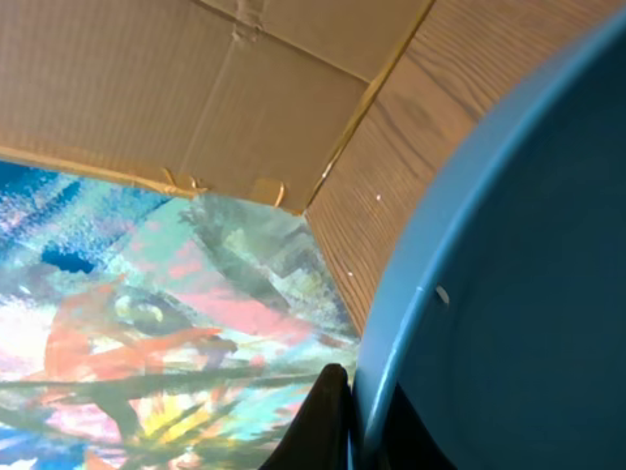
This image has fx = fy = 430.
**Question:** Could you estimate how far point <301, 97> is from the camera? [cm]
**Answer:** 52 cm

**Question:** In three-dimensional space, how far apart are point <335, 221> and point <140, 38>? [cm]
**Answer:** 29 cm

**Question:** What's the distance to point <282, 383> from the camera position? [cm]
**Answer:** 99 cm

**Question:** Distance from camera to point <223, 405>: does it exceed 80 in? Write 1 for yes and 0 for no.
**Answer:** 0

